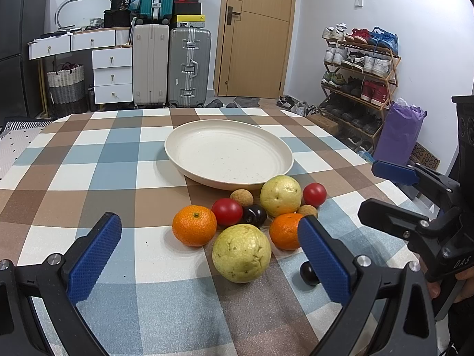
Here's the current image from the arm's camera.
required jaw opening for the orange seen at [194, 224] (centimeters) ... 4.0
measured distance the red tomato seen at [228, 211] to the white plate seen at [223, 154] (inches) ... 5.8
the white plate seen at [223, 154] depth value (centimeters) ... 34.0
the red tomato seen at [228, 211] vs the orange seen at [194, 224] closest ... orange
